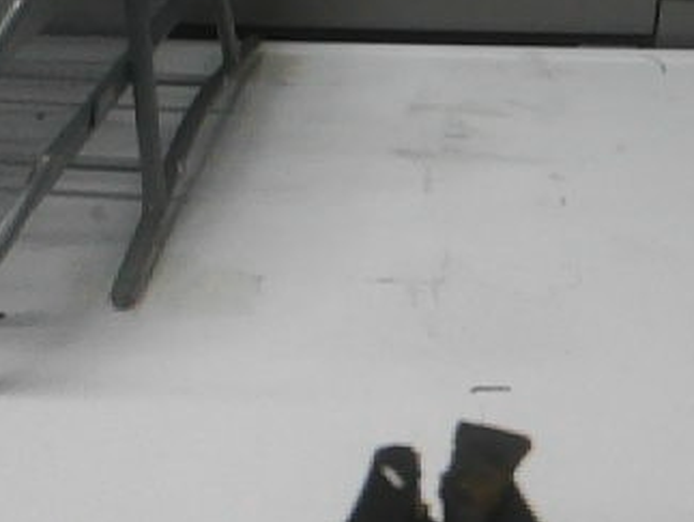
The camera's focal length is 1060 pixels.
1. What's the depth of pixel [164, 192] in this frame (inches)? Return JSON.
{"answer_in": 18.9}
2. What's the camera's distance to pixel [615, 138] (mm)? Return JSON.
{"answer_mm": 561}
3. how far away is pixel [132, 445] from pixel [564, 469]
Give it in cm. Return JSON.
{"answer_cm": 14.7}
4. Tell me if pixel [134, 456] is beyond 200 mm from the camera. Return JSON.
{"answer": true}
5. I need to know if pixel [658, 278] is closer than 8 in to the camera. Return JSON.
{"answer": false}
